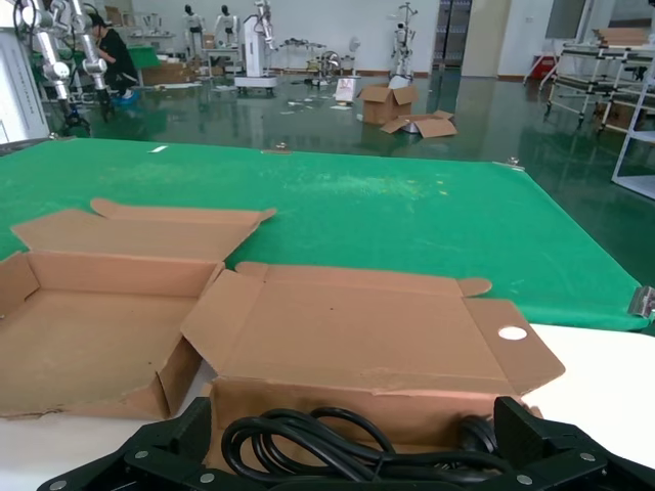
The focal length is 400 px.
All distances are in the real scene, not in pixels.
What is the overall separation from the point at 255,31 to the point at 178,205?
5373mm

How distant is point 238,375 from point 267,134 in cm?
356.1

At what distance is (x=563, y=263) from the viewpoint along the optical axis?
21.15 inches

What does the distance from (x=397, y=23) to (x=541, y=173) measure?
13.615 ft

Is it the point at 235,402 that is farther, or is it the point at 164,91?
the point at 164,91

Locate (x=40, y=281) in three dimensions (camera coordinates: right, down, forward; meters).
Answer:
(-0.350, 0.042, 0.480)

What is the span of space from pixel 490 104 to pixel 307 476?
5124mm

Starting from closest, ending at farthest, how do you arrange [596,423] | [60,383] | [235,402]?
[235,402], [596,423], [60,383]

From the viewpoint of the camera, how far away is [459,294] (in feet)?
1.470

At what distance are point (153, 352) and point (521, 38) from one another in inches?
262.18

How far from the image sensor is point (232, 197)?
715mm

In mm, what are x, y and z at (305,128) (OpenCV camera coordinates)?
(-229, -1132, 3812)

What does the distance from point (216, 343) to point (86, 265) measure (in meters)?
0.241

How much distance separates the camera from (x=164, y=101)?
16.403ft

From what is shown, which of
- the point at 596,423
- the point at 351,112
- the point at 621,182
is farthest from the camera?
the point at 351,112

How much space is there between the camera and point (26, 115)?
7.879ft

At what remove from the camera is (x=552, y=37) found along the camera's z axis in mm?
5468

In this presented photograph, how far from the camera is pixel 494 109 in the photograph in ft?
14.585

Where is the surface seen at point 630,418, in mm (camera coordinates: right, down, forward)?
(259, 147, 340)

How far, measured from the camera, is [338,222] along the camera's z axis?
2.062 ft

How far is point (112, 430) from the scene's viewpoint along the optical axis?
12.64 inches

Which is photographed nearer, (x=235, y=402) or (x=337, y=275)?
(x=235, y=402)

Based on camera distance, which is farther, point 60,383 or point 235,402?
point 60,383
